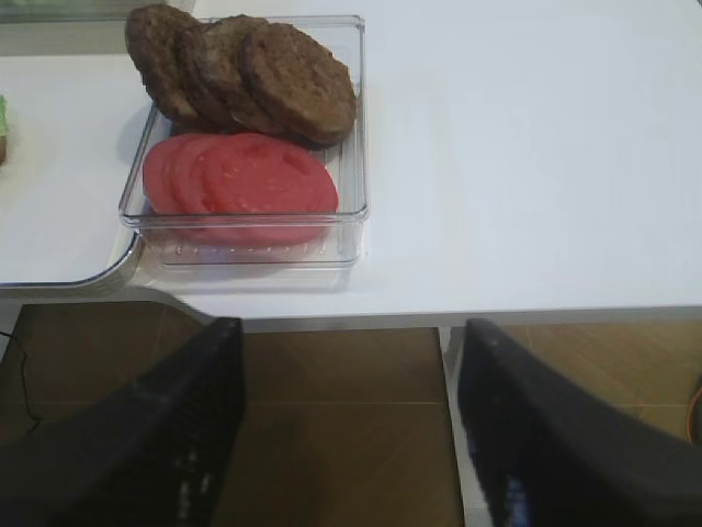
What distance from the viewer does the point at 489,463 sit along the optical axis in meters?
0.079

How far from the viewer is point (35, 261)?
0.324m

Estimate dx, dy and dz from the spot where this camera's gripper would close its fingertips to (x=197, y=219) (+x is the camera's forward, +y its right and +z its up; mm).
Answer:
(161, -82, 40)

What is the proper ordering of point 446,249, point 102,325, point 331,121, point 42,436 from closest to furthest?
point 42,436, point 446,249, point 331,121, point 102,325

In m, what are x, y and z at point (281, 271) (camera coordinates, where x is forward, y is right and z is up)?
(0.320, -0.043, -0.015)

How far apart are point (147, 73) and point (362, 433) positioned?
0.926 meters

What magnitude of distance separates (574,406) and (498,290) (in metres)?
0.240

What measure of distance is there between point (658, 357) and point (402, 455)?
0.594m

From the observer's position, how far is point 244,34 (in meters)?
0.353

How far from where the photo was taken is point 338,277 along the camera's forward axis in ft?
1.041

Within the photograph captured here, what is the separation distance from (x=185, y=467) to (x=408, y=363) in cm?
115.1

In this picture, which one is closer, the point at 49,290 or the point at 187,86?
the point at 49,290

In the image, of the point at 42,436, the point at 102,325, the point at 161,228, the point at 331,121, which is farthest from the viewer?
the point at 102,325

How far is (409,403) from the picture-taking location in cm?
113.4

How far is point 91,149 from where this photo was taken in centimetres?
38.1

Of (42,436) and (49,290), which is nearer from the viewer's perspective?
(42,436)

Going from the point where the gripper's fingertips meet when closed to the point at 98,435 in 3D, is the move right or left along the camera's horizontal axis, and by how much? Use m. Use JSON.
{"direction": "left", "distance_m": 0.032}

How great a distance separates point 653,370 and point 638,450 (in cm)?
126.0

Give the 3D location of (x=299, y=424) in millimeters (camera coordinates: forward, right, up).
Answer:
(1118, -112, -369)

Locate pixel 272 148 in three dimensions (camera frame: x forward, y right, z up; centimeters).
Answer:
(34.3, -5.2, 6.3)

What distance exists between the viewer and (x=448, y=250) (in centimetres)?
32.8

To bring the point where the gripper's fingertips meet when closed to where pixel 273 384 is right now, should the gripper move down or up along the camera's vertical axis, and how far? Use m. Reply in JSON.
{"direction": "down", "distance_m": 0.276}

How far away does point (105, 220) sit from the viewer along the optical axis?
0.342m

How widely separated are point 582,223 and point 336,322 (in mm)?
168

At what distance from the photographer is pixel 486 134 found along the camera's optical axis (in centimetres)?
38.7

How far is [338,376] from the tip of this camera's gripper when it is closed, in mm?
1084
